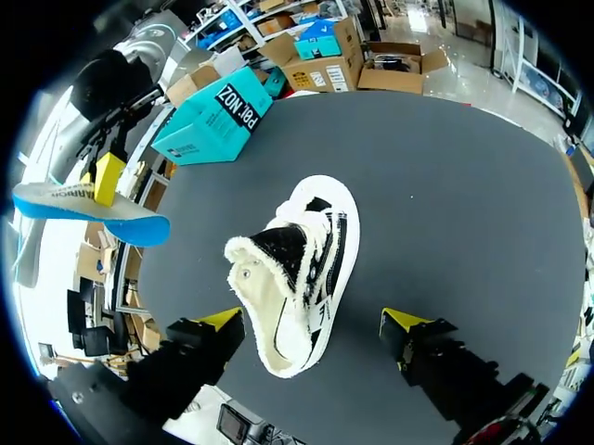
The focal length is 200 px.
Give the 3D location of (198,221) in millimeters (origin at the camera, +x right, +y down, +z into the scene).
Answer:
(-257, -35, 398)

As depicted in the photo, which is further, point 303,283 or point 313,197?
point 313,197

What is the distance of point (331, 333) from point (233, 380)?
20.6 centimetres

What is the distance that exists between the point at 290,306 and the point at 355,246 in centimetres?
11.0

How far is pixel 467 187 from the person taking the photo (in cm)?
21.1

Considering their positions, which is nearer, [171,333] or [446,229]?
[171,333]

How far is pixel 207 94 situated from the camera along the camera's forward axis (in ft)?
1.389

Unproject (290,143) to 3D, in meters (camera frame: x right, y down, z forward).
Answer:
(-0.037, -0.188, 0.361)

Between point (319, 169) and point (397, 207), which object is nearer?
point (397, 207)

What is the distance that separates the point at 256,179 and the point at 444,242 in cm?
33.8

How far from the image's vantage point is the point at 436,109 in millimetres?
265

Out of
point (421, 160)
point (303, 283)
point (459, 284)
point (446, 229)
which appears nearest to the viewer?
point (303, 283)

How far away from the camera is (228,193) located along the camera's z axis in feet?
1.255

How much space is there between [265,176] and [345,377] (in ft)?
1.177

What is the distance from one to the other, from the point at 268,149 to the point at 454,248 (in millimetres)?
383

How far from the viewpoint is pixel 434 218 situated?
221 mm

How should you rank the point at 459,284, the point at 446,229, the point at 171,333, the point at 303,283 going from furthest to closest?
1. the point at 446,229
2. the point at 459,284
3. the point at 303,283
4. the point at 171,333

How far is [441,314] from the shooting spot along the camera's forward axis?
0.604 feet

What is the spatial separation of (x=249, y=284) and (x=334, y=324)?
0.119 metres

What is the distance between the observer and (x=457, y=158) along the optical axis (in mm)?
228

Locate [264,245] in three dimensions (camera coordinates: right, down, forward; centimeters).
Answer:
(-3.7, 0.7, 15.5)

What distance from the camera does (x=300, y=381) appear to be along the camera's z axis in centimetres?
21.9

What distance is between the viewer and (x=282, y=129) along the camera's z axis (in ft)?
1.275
